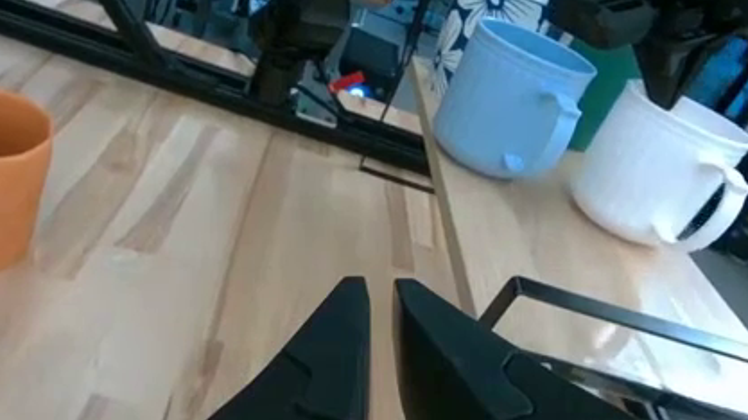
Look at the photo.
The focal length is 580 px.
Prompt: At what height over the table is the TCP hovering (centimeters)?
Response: 24.0 cm.

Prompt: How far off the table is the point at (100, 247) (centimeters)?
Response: 0.0 cm.

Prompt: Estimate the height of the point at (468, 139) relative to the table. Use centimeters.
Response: 16.9 cm.

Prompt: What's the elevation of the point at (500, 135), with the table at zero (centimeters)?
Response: 18.2 cm.

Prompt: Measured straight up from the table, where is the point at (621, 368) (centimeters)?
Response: 14.6 cm.

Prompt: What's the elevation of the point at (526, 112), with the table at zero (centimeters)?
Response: 20.3 cm.

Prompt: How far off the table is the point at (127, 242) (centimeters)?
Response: 0.0 cm.

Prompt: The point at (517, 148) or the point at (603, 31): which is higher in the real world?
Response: The point at (603, 31).

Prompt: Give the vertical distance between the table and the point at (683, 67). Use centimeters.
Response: 25.8 cm.

